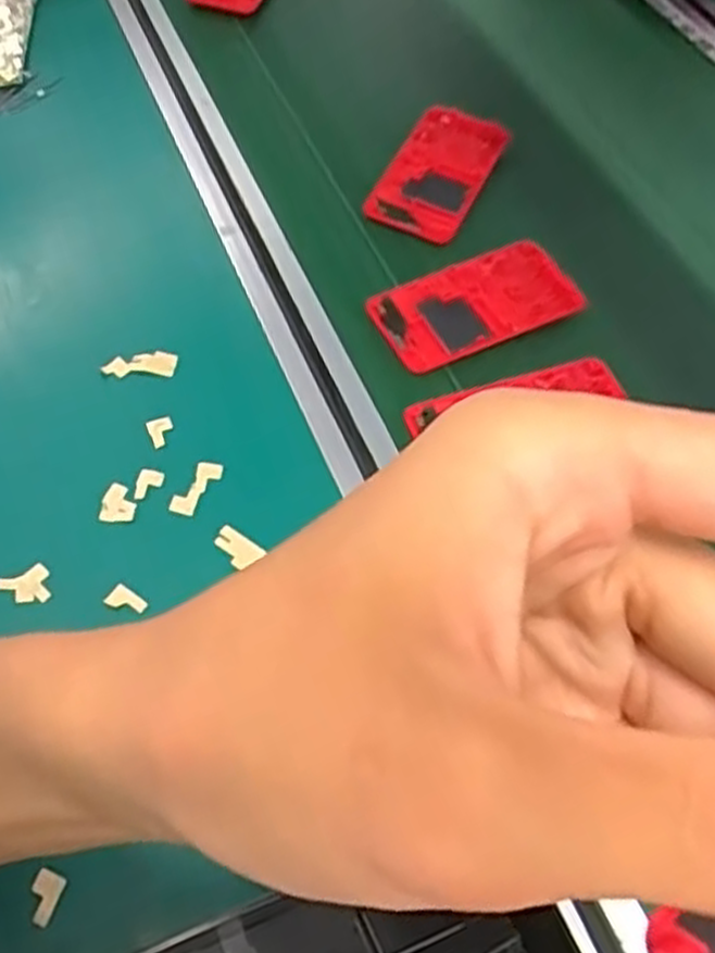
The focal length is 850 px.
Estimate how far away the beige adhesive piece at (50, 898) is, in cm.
34.1
